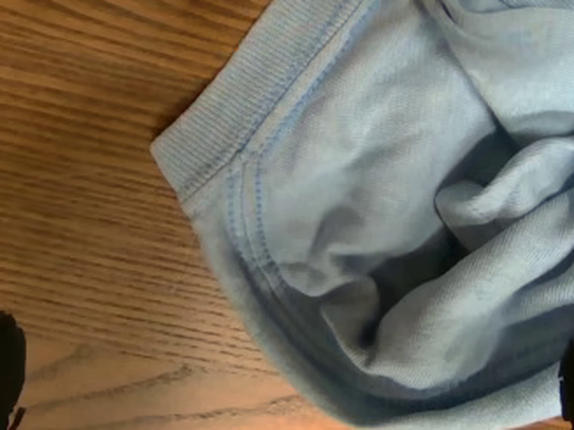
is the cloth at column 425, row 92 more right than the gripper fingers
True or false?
true
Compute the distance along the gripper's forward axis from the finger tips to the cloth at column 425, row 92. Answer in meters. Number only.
0.074
